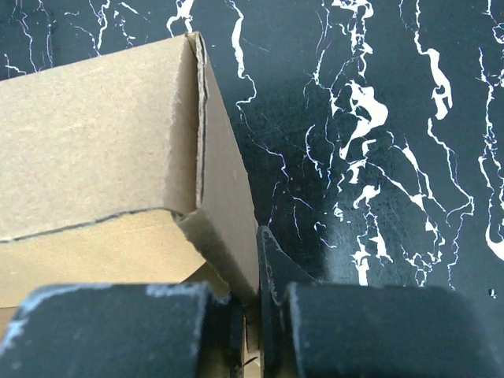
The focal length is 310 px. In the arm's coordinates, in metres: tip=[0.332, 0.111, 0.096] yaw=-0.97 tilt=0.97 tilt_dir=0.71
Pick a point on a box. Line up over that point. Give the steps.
Box: pixel (124, 188)
Going straight down, the gripper lands at: (269, 228)
Gap right in the image ≈ -0.012 m
Gap up in the image ≈ 0.013 m
Image right, in the arm's axes = (cos(yaw), sin(yaw)) = (cos(-0.97), sin(-0.97)) = (0.565, -0.825)
Image up, in the arm's axes = (-sin(yaw), cos(yaw)) = (0.825, 0.565)
Move = gap right × image right + gap up × image up = -0.012 × (0.565, -0.825) + 0.013 × (0.825, 0.565) = (0.004, 0.017) m
Target = tip + move = (0.332, 0.111) + (0.004, 0.017) = (0.336, 0.128) m
Distance to move = √(0.004² + 0.017²) = 0.017 m
Lined up before the move (within 0.02 m)? 0.017 < 0.02, so yes
